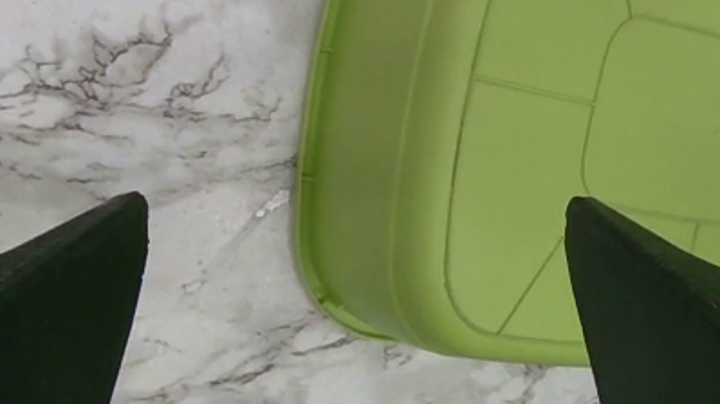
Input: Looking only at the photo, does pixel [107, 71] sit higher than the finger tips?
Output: Yes.
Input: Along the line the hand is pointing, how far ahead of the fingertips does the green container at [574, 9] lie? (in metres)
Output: Around 0.139 m forward.
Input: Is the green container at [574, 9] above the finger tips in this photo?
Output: Yes.
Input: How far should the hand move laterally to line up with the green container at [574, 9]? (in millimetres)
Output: 84 mm to the right to line up with the green container at [574, 9].
